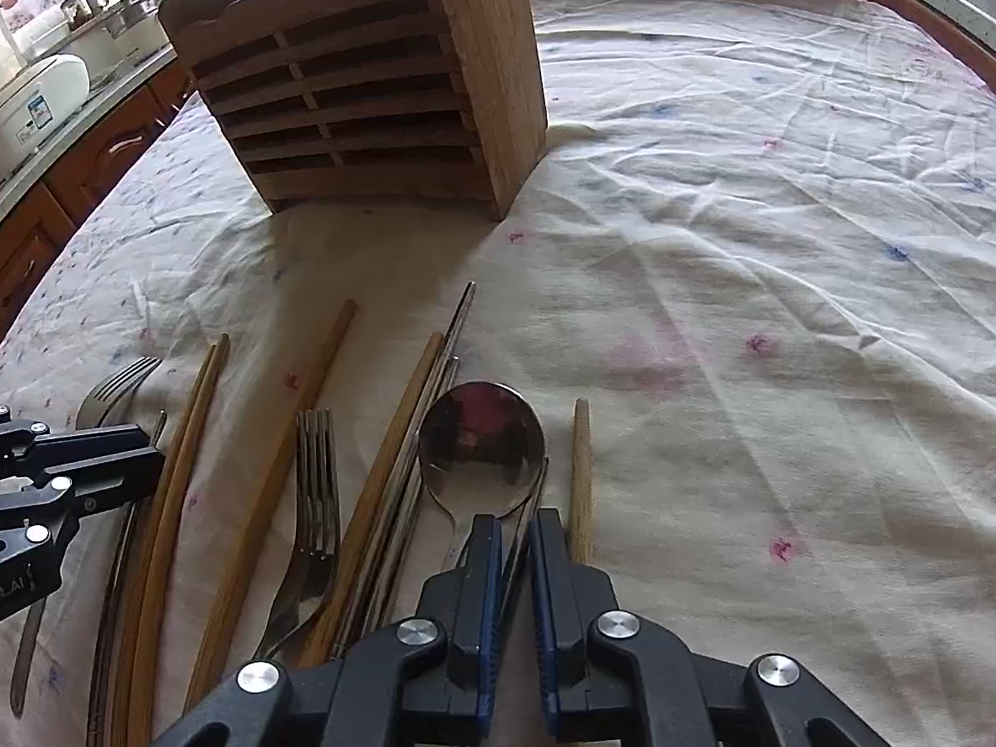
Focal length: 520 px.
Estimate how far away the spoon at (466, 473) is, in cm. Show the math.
Physical span ≈ 3.3 cm
Endpoints: (424, 483), (544, 455)
Span in the image = √((544 - 424)² + (483 - 455)²) = 123 px
Depth = focal length × physical span / span in the image = 520 × 3.3 / 123 = 14.0 cm
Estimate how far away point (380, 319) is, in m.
0.179
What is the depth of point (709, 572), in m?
0.112
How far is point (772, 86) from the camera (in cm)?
23.1
